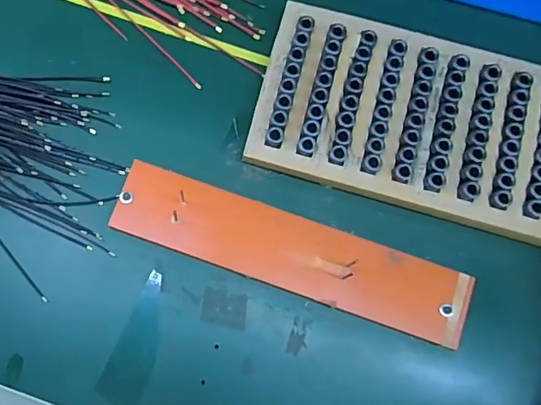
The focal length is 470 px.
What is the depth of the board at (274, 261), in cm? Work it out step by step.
Endpoints: (121, 192), (466, 315)
Physical size ≈ 35.4 cm
Size in the image = √((466 - 121)² + (315 - 192)²) = 366 px
Depth = focal length · physical size / size in the image = 470 · 35.4 / 366 = 45.5 cm
